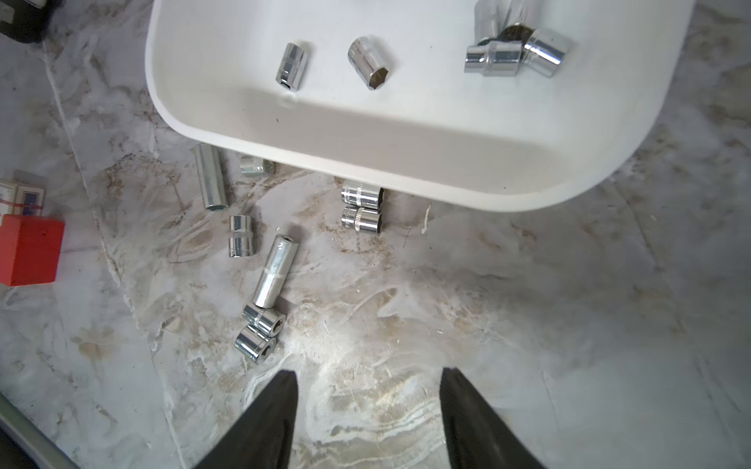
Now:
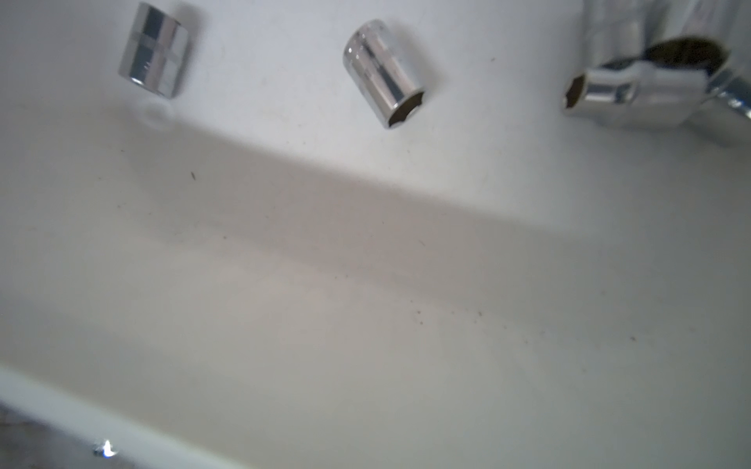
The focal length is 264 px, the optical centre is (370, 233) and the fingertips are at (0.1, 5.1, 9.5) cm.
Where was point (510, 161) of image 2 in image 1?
[438, 98]
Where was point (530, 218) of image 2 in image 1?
[450, 126]
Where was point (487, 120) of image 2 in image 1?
[424, 79]
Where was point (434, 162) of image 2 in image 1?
[399, 103]
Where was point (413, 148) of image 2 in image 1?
[389, 97]
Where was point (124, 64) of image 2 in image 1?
[278, 73]
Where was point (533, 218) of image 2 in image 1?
[452, 126]
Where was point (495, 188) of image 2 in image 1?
[432, 113]
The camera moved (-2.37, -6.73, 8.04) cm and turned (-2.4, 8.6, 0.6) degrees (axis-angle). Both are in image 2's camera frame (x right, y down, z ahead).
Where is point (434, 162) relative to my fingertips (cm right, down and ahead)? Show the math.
Match in image 1: (399, 103)
Lens distortion: small, but non-square pixels can throw off triangulation
Depth ≈ 9.3 cm
Right of the camera ≈ 2.3 cm
Down from the camera ≈ -2.3 cm
From the fingertips = (right, down, depth) − fingertips = (2.3, -2.3, 9.3) − (0.1, 5.1, 9.5) = (2.2, -7.4, -0.2) cm
Between the fingers? no
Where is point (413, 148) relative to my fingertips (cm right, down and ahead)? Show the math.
Match in image 1: (389, 97)
Lens distortion: small, but non-square pixels can throw off triangulation
Depth ≈ 9.4 cm
Right of the camera ≈ 1.6 cm
Down from the camera ≈ -2.8 cm
From the fingertips = (right, down, depth) − fingertips = (1.6, -2.8, 9.4) − (0.1, 5.1, 9.5) = (1.5, -7.9, -0.1) cm
Between the fingers? no
